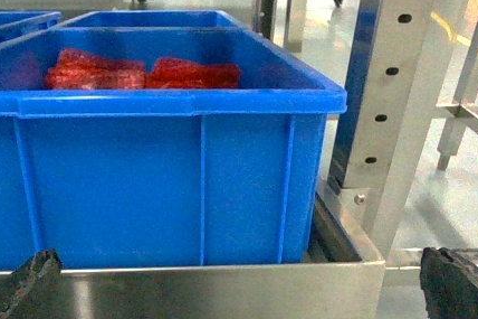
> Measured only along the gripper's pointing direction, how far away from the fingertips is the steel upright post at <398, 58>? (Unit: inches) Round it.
The steel upright post at <398, 58> is 13 inches ahead.
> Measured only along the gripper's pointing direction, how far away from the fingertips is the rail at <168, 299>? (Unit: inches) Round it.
The rail at <168, 299> is 8 inches ahead.
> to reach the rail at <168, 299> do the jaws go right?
No
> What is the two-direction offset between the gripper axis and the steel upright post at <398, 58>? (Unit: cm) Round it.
The in-plane displacement from the gripper axis to the steel upright post at <398, 58> amounts to 17 centimeters right and 5 centimeters down.
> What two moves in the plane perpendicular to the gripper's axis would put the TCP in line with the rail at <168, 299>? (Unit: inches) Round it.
The in-plane displacement from the gripper axis to the rail at <168, 299> amounts to 2 inches left and 9 inches down.
